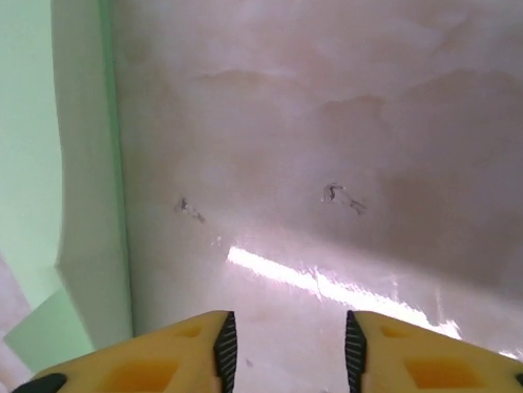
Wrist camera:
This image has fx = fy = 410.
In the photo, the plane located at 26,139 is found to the left of the gripper.
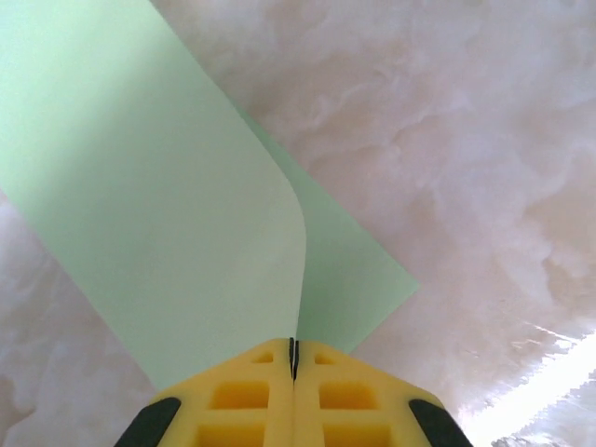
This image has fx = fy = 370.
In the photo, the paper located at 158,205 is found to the left of the gripper.
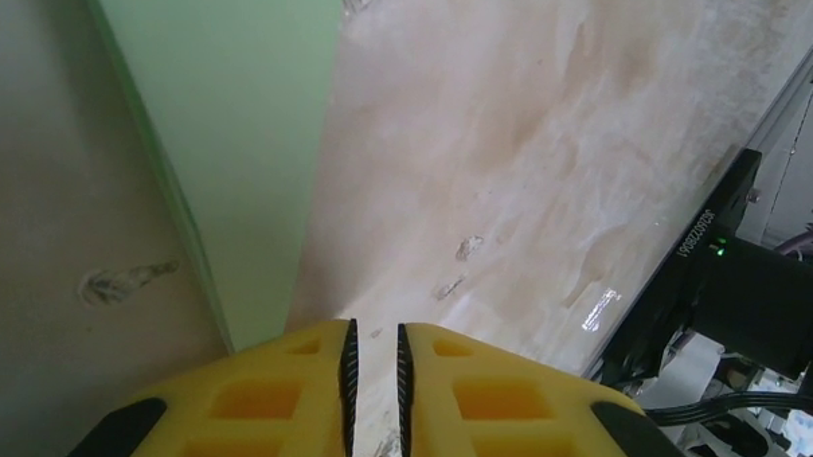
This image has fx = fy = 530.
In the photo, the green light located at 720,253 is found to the right of the gripper.
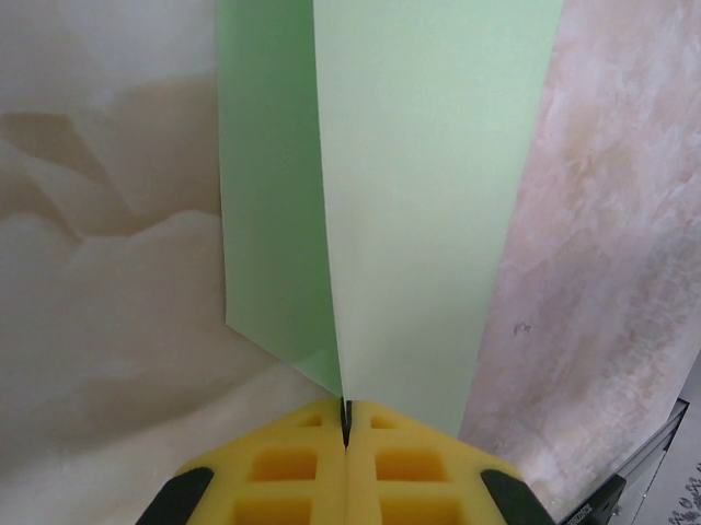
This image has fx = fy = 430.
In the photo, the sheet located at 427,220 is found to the right of the gripper.
